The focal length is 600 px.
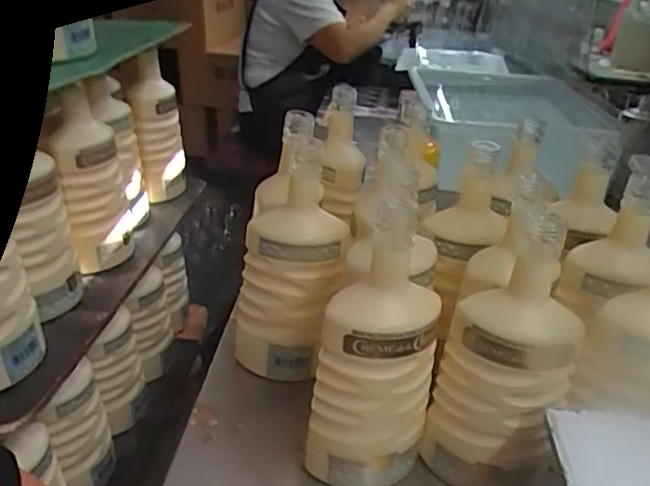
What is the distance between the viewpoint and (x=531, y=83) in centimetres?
115.8

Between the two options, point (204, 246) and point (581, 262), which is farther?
point (204, 246)

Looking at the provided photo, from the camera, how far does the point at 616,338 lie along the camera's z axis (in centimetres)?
50.8

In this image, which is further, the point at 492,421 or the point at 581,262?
the point at 581,262

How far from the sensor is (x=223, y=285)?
1.46 meters

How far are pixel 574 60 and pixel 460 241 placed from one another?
2.621 ft

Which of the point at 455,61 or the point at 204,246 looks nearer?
the point at 455,61

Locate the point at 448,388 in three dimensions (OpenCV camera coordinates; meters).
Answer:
(0.106, 0.124, 0.510)

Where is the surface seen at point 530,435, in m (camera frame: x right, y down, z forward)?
(0.169, 0.159, 0.494)

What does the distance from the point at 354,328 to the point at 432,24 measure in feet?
3.60

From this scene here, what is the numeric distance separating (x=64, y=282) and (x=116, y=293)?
7.5 cm

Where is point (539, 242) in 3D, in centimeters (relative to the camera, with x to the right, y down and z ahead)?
(16.3, 0.0, 45.4)

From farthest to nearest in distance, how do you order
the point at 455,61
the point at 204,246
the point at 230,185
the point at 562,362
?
the point at 230,185, the point at 204,246, the point at 455,61, the point at 562,362

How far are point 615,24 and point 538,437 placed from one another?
3.371 ft

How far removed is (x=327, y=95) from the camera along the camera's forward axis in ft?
4.57

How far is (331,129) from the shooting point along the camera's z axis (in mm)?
691

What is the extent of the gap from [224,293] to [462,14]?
0.82 metres

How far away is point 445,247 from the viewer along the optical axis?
598 millimetres

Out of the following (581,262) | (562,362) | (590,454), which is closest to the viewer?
(590,454)

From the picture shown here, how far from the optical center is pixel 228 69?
66.60 inches

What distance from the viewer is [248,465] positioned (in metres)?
0.54

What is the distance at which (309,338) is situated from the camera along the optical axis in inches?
23.90

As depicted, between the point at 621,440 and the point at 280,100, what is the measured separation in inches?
45.64
